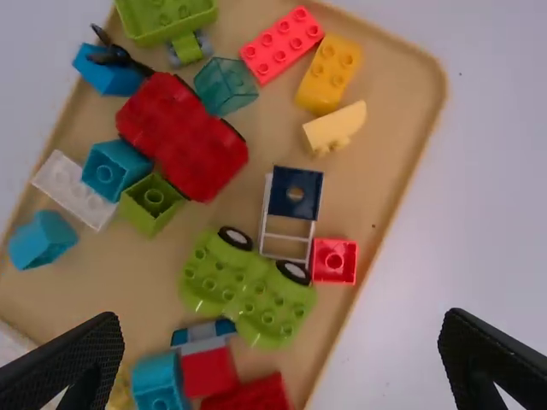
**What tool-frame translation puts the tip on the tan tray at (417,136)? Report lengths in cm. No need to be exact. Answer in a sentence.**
Seen from the gripper's frame, the fingertips reach the tan tray by moving 11 cm to the right, 1 cm up and 19 cm forward.

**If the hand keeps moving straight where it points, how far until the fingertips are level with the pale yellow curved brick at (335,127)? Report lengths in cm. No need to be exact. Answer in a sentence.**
Depth-wise, along the approach, the pale yellow curved brick at (335,127) lies in front of the fingers by 17 cm.

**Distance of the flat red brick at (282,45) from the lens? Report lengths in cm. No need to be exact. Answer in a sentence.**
The picture puts the flat red brick at (282,45) at a depth of 26 cm.

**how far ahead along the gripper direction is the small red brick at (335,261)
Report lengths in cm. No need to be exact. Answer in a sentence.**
The along-axis distance from the fingertips to the small red brick at (335,261) works out to 13 cm.

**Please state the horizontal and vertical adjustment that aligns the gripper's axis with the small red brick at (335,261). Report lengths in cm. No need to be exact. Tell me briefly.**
Shift 4 cm to the right and 7 cm down.

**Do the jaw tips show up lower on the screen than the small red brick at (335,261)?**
Yes.

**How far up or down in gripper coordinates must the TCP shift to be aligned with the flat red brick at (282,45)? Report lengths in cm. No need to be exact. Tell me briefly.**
Move the gripper 7 cm up.

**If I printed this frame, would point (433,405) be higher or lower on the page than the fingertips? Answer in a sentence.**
Point (433,405) is lower in the frame.

